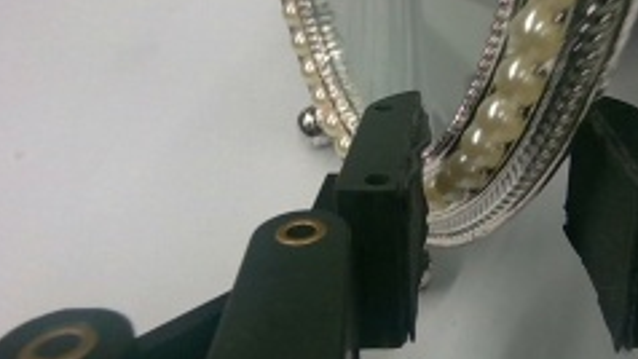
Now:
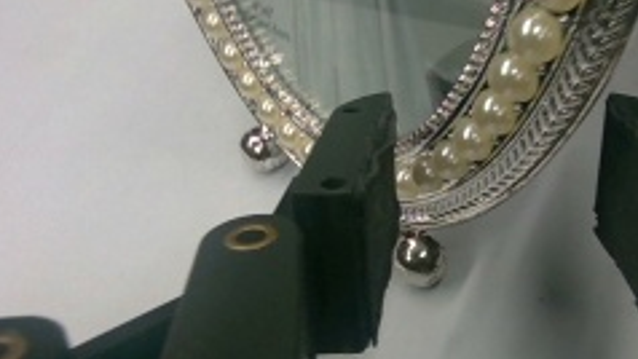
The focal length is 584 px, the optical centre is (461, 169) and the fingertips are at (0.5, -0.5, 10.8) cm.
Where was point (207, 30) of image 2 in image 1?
[286, 17]
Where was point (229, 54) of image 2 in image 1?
[299, 42]
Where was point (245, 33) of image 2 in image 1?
[313, 27]
